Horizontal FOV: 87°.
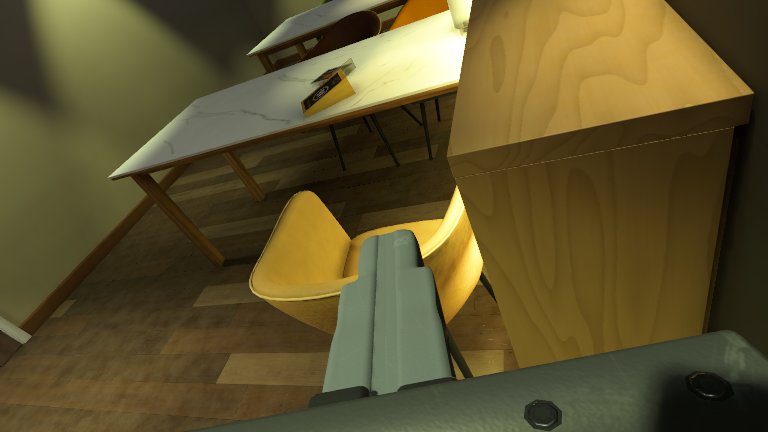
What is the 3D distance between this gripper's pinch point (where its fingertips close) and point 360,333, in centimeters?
5.6

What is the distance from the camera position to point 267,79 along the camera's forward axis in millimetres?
2198

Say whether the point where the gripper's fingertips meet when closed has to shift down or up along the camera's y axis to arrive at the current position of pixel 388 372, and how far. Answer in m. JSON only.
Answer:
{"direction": "down", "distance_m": 0.018}

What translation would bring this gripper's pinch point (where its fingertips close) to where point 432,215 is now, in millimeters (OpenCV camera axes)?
(238, -17, 1869)

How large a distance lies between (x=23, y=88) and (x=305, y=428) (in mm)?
3811

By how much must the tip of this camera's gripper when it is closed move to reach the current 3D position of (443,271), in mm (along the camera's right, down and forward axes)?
(119, 99, 681)

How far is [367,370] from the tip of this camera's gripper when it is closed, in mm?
68

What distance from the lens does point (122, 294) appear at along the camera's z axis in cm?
260.0

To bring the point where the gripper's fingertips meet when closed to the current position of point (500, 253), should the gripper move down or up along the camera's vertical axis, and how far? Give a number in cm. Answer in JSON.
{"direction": "down", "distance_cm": 4.2}

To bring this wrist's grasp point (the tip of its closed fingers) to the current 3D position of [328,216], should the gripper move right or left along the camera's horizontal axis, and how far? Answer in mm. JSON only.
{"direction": "left", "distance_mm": 180}

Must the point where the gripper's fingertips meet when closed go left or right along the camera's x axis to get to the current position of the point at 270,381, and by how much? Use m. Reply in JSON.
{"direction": "left", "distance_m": 0.459}

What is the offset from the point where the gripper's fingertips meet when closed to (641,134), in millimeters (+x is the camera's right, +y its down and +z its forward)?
(282, -105, 298)

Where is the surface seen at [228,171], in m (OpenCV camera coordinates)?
(-1.334, -0.382, 3.487)

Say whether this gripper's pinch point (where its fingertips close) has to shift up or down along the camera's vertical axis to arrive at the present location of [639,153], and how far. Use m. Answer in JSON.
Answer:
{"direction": "up", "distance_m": 0.086}

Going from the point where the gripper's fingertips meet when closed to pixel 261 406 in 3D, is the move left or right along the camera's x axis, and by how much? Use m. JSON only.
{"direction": "left", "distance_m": 0.473}

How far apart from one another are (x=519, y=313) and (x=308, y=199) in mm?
730

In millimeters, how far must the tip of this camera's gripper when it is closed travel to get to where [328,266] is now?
1076

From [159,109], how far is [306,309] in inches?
148.33

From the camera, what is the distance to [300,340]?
1.733m

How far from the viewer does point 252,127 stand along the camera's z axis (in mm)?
1680
